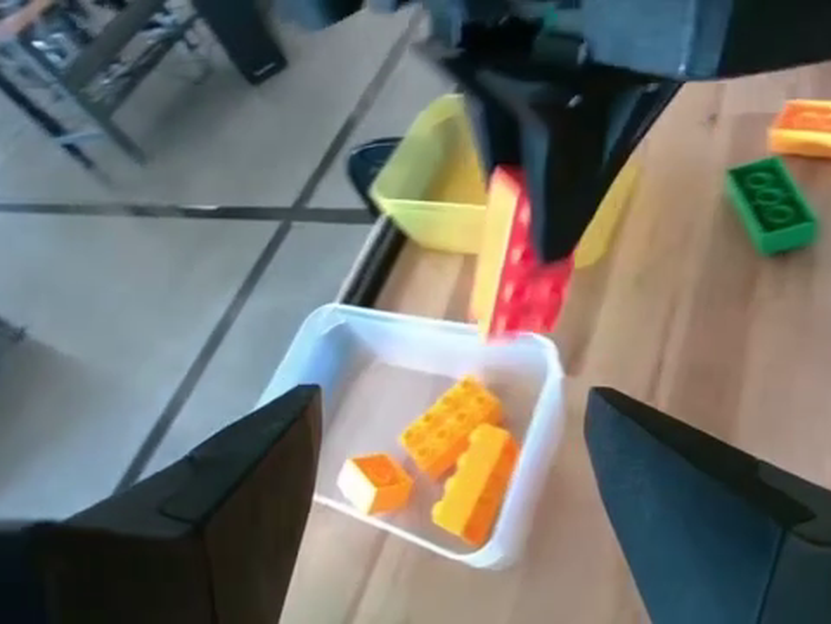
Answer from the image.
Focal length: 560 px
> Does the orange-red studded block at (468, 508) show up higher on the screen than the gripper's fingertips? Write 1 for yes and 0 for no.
0.
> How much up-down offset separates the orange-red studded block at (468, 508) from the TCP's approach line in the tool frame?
It's 150 mm down.
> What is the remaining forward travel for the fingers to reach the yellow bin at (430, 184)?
Approximately 425 mm.
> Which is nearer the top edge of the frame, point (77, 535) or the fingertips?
The fingertips are closer to the top edge than point (77, 535).
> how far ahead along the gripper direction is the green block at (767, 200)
The green block at (767, 200): 270 mm.
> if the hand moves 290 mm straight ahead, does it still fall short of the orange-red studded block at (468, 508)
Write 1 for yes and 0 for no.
0
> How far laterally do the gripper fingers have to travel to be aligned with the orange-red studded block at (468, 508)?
Maybe 20 mm to the right.
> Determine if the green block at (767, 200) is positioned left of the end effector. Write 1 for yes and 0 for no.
0
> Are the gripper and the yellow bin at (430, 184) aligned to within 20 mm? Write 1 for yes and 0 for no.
1
